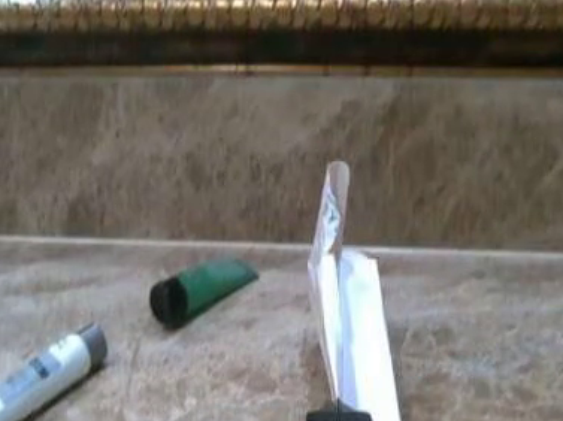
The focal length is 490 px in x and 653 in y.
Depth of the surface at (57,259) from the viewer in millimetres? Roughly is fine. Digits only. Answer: 474
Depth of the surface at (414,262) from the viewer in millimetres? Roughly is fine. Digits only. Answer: 439
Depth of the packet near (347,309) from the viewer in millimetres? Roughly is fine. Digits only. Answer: 286
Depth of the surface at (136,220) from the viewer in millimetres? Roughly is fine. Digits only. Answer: 495
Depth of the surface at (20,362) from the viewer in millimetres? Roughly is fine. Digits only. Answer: 338
